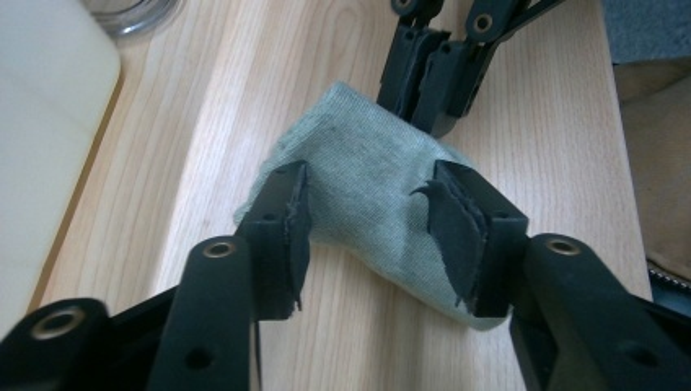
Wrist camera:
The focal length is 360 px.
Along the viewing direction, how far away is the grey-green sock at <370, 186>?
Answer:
8.8 cm
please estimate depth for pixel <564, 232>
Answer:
12.6 cm
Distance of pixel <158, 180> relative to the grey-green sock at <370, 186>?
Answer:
10.4 cm
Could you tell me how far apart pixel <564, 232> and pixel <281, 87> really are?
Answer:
12.9 cm
